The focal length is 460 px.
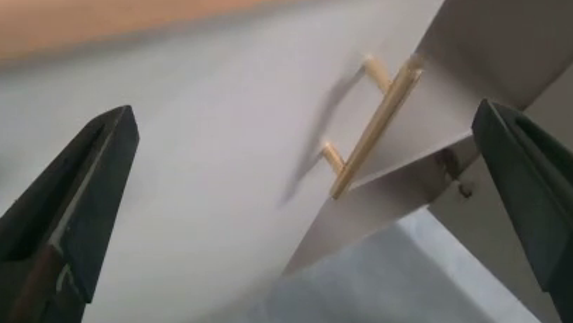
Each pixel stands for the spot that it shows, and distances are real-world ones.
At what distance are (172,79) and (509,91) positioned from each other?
1.976ft

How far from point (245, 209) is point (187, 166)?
12.0 centimetres

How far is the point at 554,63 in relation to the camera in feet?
1.951

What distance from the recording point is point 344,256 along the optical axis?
93.5cm

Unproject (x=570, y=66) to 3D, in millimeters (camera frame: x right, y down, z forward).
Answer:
(356, -119, 574)

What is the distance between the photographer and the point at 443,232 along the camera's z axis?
102.2 cm

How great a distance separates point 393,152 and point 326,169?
6.85 inches

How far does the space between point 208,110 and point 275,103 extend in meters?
0.045

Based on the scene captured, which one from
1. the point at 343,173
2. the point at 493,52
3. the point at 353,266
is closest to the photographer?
the point at 343,173

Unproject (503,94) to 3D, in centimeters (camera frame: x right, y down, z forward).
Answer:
(31.8, -9.8, 67.6)

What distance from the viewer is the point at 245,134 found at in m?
0.268

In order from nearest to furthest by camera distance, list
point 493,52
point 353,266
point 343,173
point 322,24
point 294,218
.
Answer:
point 322,24
point 343,173
point 294,218
point 493,52
point 353,266

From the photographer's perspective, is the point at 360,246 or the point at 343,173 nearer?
the point at 343,173

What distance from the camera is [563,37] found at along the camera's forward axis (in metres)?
0.571

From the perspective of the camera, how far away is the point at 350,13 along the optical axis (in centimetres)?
22.3

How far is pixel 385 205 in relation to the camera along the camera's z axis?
0.870 m

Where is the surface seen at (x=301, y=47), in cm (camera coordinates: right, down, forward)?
(0.7, -5.7, 22.5)

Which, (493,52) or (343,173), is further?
(493,52)

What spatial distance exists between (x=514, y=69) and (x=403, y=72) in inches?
19.23

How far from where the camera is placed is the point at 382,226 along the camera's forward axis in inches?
33.48

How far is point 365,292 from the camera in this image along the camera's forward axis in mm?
911

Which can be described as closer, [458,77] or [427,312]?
[458,77]

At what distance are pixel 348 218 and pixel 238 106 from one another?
0.626 meters
